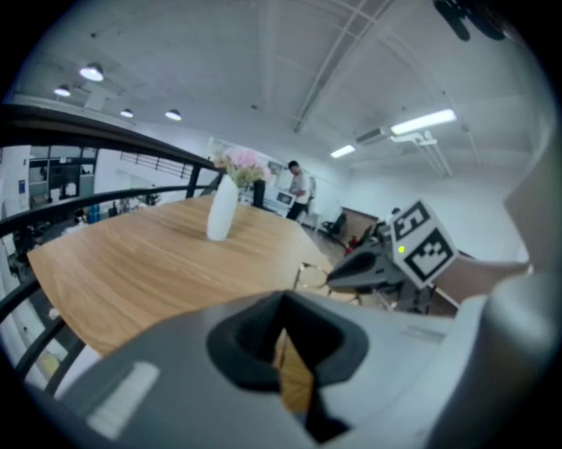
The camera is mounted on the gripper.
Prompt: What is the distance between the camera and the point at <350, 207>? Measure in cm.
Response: Roughly 477.1cm.

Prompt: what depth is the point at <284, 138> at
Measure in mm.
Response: Approximately 4565mm.

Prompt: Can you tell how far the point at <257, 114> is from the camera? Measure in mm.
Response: 4045mm, roughly.

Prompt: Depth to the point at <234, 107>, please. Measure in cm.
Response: Approximately 376.1cm.

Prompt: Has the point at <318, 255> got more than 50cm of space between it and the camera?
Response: Yes.

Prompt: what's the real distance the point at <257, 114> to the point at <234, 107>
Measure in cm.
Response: Best guess: 87.5cm.

